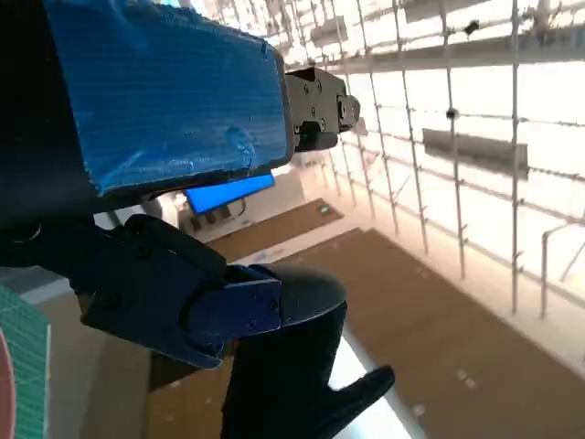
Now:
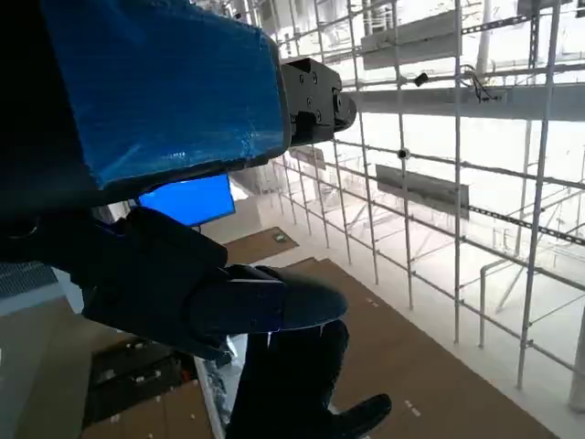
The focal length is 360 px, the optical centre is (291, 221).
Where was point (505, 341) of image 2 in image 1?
[571, 311]
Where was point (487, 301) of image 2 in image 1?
[550, 268]
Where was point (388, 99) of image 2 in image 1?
[433, 55]
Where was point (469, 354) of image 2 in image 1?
[528, 325]
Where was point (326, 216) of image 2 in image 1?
[371, 185]
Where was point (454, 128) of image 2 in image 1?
[511, 81]
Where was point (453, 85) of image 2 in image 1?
[510, 32]
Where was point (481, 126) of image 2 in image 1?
[544, 73]
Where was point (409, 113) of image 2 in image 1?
[460, 67]
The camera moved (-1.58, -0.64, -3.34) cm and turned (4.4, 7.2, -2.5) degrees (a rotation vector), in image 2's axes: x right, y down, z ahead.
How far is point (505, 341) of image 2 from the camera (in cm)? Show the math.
Match in image 1: (571, 311)
Lens distortion: small
Corrected for the turn = (571, 311) rotated by (-4.4, -7.2, 2.5) degrees = (505, 343)
Parallax in y = 343 - 341 = 2 px, too small to triangulate
Estimated depth ~ 256.7 cm
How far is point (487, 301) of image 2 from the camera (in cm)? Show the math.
Match in image 1: (550, 268)
Lens distortion: small
Corrected for the turn = (550, 268) rotated by (-4.4, -7.2, 2.5) degrees = (487, 301)
Parallax in x = 487 - 487 = 0 px, too small to triangulate
Estimated depth ~ 275.3 cm
